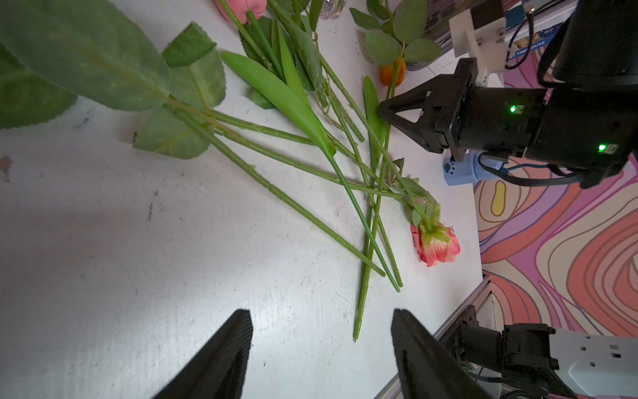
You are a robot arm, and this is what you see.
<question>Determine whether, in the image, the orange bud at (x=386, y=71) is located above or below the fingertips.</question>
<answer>above</answer>
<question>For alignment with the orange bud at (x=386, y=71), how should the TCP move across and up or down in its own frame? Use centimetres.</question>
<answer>right 9.8 and up 9.3</answer>
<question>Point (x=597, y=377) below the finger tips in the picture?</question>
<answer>yes</answer>
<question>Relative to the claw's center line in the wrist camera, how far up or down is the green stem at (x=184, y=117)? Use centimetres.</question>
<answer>up 6.9</answer>
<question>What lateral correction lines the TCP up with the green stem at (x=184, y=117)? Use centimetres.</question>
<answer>left 7.5</answer>
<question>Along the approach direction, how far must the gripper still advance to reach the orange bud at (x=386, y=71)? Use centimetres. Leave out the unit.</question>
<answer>30.5</answer>
